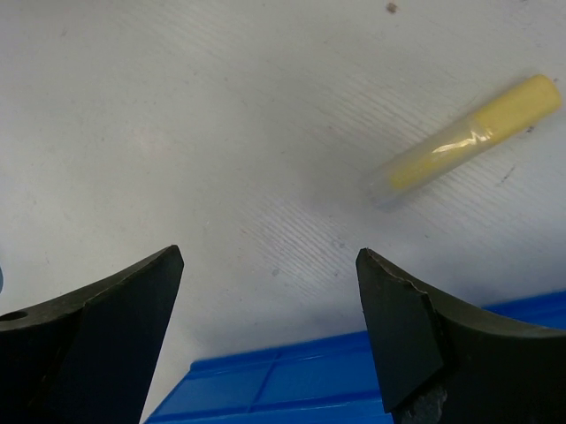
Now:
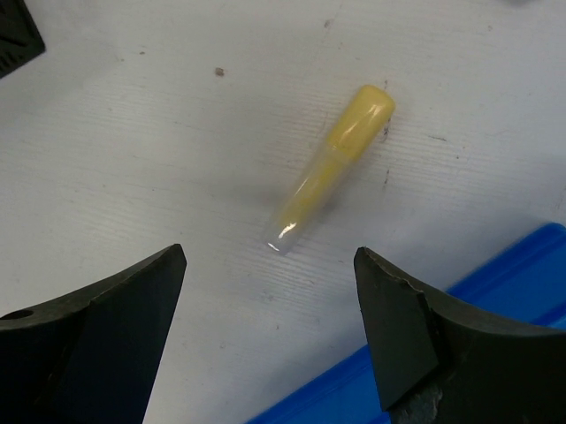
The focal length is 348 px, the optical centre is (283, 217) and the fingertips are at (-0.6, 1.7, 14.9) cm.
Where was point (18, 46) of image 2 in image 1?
out of view
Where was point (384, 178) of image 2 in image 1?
[505, 174]
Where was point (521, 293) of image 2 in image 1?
out of view
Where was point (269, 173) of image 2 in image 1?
[394, 127]
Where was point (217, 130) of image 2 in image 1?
[363, 65]
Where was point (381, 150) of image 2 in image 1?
[516, 146]
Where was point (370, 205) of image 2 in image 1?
[480, 194]
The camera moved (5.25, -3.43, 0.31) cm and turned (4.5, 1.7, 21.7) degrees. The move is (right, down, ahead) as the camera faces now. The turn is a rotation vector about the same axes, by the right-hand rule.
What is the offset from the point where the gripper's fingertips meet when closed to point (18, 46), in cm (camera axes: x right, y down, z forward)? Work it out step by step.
In image 1: out of view, so can't triangulate
Depth by eye ≈ 22.8 cm
Right of the camera ≈ -17.6 cm
Down from the camera ≈ -11.4 cm
Offset = (right, down, depth) − fingertips = (-17.6, -11.4, 22.8) − (-0.6, 1.7, 14.9) = (-17.0, -13.1, 7.9) cm
Would closing now pinch that exact spot? no
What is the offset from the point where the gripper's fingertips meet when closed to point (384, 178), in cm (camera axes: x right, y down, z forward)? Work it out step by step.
In image 1: (505, 174)
Lens distortion: small
Without the rotation = (505, 174) rotated by (-4.5, -1.7, -21.7) degrees = (462, 127)
Disparity in x = 462 − 384 = 78 px
Pixels from centre = 462 − 283 = 179 px
Depth = (focal length × move right − pixels from centre × move ahead) ÷ disparity = (348 × 5.25 − 179 × 0.31) ÷ 78 = (1827 − 55.49) ÷ 78 = 1771.51 ÷ 78 = 22.7 cm
Right of the camera = (x − centre x) × depth ÷ focal length = (384 − 283) × 22.7 ÷ 348 = 6.6 cm
Down from the camera = (y − centre y) × depth ÷ focal length = (178 − 217) × 22.7 ÷ 348 = -2.5 cm
Offset = (right, down, depth) − fingertips = (6.6, -2.5, 22.7) − (-0.6, 1.7, 14.9) = (7.2, -4.2, 7.8) cm
Would closing now pinch that exact spot? no
